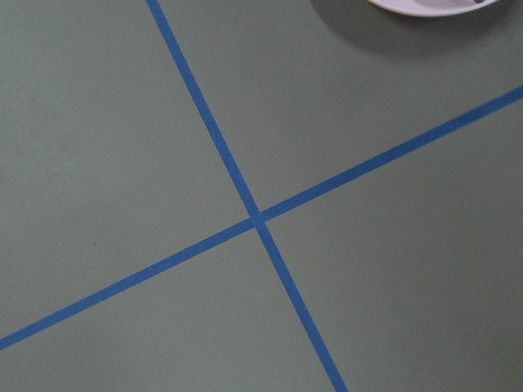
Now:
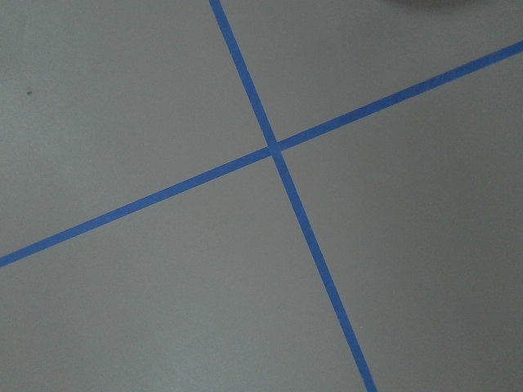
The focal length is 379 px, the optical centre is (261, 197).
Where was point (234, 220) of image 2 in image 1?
[219, 303]
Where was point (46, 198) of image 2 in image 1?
[18, 287]
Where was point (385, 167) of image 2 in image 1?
[384, 234]
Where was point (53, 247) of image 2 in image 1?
[27, 340]
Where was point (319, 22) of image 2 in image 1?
[297, 81]
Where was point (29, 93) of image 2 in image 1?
out of view
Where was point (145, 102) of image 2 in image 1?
[118, 178]
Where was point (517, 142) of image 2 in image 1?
out of view
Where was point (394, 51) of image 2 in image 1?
[381, 104]
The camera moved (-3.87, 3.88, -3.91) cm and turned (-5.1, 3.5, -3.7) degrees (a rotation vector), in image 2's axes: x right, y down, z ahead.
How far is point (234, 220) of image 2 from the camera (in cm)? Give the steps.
Match in image 1: (219, 303)
Lens distortion: small
Corrected for the turn = (219, 303) rotated by (5.1, -3.5, 3.7) degrees = (191, 265)
Parallax in y = 265 − 220 = 45 px
Pixels from centre = 265 − 197 = 68 px
Depth = (focal length × move down − pixels from centre × move ahead) ÷ parallax = (379 × 3.88 − 68 × (-3.91)) ÷ 45 = (1470.52 − (-265.88)) ÷ 45 = 1736.4 ÷ 45 = 38.6 cm
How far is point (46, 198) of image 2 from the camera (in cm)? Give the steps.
Match in image 1: (18, 287)
Lens distortion: small
Corrected for the turn = (18, 287) rotated by (5.1, -3.5, 3.7) degrees = (-16, 238)
Parallax in x = -16 − 46 = -62 px
Pixels from centre = -16 − 261 = -277 px
Depth = (focal length × move right − pixels from centre × move ahead) ÷ parallax = (379 × (-3.87) − (-277) × (-3.91)) ÷ (-62) = (-1466.73 − 1083.07) ÷ (-62) = -2549.8 ÷ (-62) = 41.1 cm
